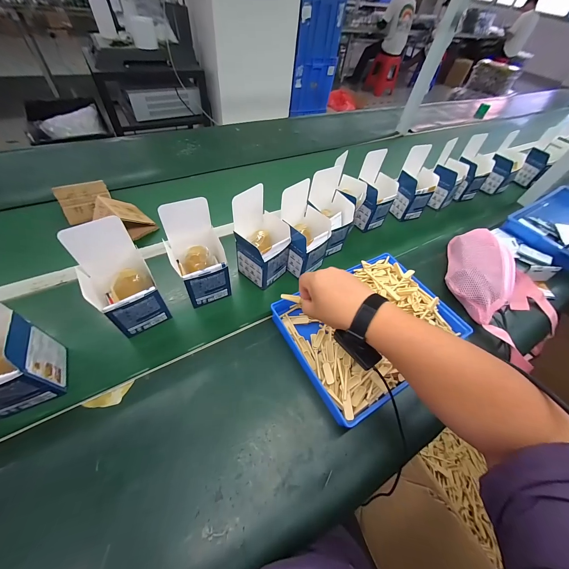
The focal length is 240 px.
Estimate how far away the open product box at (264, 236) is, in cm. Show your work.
Opposite edges: (255, 185), (266, 288)
Real size ≈ 21.2 cm
Size in the image = √((266 - 255)² + (288 - 185)²) = 104 px
Distance from the camera = focal length · real size / size in the image = 240 · 21.2 / 104 = 48.9 cm
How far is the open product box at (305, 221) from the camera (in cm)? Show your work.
Opposite edges: (300, 181), (312, 271)
Real size ≈ 19.3 cm
Size in the image = √((312 - 300)² + (271 - 181)²) = 91 px
Distance from the camera = focal length · real size / size in the image = 240 · 19.3 / 91 = 50.9 cm
